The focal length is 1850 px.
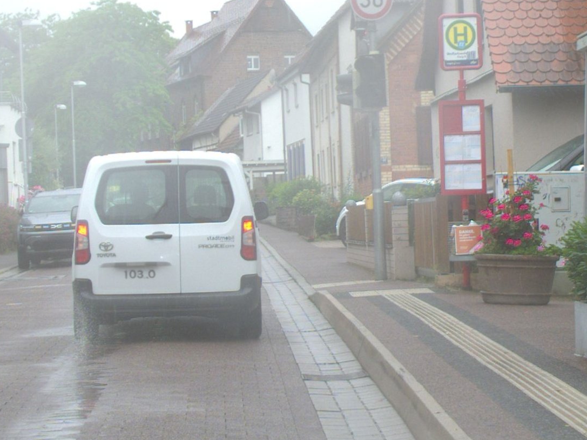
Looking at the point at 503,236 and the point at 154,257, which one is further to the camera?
the point at 503,236

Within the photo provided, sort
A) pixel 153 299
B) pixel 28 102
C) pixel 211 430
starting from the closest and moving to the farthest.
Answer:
pixel 211 430 → pixel 153 299 → pixel 28 102

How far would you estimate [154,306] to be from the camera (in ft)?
54.3

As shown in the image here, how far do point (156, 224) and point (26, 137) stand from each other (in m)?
47.8

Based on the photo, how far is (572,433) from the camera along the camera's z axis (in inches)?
373

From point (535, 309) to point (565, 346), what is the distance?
12.6 ft

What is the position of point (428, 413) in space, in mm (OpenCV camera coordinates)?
(801, 1140, 10992)

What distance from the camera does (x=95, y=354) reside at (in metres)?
16.1

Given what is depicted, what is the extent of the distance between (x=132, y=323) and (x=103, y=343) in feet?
1.59

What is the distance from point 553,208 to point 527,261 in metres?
3.09

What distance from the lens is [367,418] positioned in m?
11.9

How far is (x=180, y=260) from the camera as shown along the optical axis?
1657cm

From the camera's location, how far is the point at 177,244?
16.6m

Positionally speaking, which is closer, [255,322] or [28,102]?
[255,322]

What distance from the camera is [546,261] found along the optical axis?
17832mm

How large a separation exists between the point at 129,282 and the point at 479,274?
19.2 ft

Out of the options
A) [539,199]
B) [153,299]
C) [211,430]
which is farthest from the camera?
[539,199]

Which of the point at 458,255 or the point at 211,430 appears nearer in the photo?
the point at 211,430

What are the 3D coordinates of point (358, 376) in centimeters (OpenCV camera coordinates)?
(51, 122, 1457)

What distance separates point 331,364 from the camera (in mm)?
15147

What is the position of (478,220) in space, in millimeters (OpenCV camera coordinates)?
(2117, 3, 21178)

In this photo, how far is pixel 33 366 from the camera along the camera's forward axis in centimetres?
1527

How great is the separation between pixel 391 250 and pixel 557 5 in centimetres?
412
